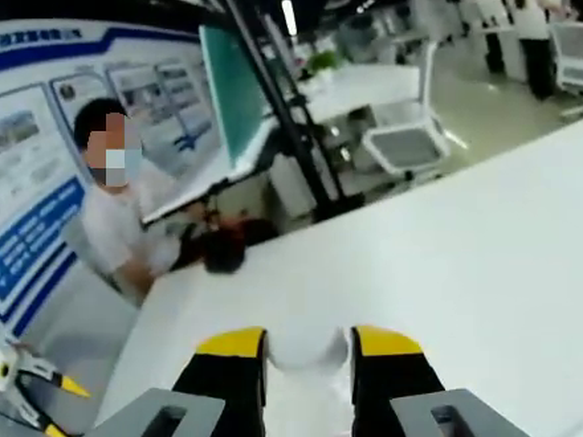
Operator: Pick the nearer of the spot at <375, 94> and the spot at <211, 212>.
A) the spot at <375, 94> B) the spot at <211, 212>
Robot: B) the spot at <211, 212>
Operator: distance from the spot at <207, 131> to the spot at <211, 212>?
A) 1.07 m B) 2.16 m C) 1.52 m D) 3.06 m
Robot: D) 3.06 m
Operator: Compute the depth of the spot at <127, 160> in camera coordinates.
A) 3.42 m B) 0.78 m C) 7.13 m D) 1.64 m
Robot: B) 0.78 m
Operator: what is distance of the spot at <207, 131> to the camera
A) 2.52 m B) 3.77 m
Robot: B) 3.77 m
